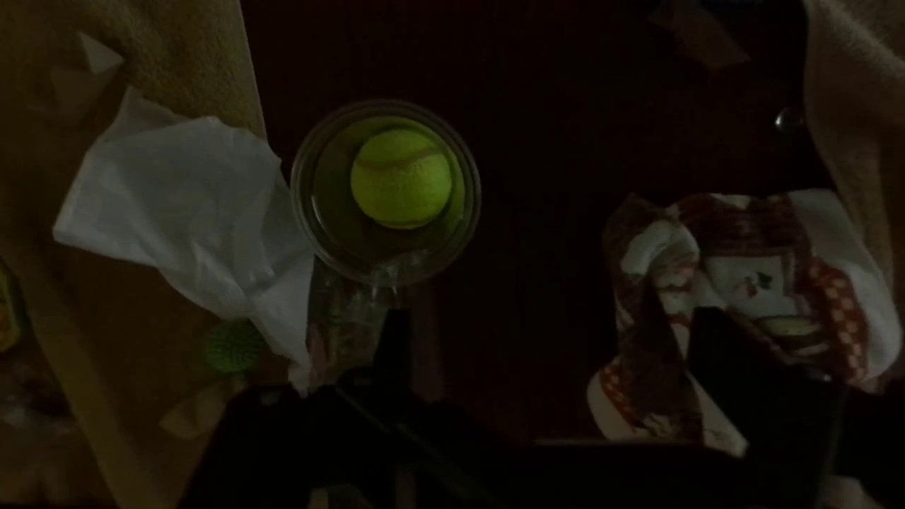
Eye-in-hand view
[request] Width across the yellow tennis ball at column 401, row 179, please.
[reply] around 5.5 cm
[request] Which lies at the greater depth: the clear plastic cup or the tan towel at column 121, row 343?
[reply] the tan towel
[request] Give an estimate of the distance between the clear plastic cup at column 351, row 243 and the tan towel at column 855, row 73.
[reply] around 32.8 cm
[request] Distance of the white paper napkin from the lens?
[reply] around 33.3 cm
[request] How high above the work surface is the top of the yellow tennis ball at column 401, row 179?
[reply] around 9.4 cm
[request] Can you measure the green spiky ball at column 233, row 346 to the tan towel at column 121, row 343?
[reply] around 9.8 cm
